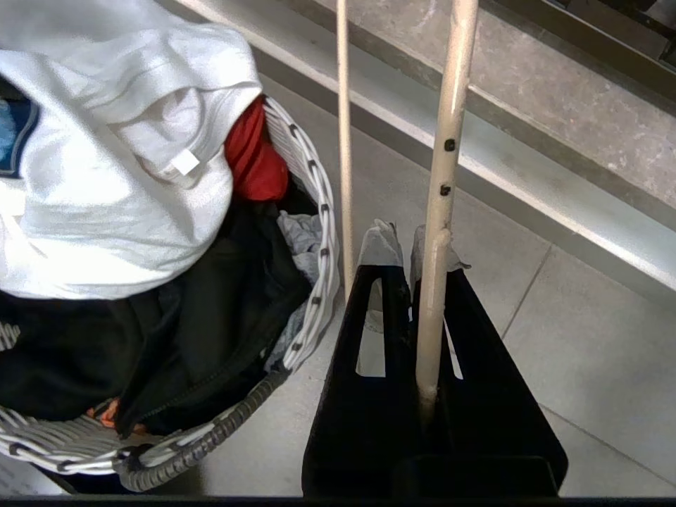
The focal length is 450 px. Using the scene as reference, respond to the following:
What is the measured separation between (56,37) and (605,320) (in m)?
0.739

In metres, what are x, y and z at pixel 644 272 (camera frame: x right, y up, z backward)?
(0.423, -0.026, -0.600)

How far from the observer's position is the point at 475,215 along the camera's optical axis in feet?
2.298

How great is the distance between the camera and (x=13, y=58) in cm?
24.0

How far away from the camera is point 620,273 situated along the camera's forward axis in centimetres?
64.8

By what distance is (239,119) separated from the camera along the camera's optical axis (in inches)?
14.58

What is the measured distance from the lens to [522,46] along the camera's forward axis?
45.8 cm

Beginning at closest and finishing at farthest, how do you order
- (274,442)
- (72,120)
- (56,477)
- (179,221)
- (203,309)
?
(72,120) → (179,221) → (203,309) → (56,477) → (274,442)

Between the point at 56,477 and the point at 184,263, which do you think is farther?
the point at 56,477

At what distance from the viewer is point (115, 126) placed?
286mm

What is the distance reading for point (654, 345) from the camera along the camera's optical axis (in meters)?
0.664

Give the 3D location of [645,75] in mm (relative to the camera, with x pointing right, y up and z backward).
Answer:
(291, 168, -411)

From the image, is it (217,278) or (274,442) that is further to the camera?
(274,442)

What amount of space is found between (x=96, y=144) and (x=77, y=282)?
0.128 metres

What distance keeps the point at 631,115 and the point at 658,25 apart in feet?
0.270

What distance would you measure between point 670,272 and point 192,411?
60.9 cm

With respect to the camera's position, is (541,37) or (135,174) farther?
(541,37)

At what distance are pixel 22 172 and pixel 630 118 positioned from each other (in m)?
0.509

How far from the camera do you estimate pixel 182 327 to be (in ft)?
1.200

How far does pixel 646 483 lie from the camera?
0.636 meters

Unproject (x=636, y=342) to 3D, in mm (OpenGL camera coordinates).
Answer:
(458, -137, -666)

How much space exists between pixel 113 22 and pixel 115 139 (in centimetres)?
11.7

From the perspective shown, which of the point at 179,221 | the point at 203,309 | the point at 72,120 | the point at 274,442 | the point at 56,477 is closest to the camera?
the point at 72,120
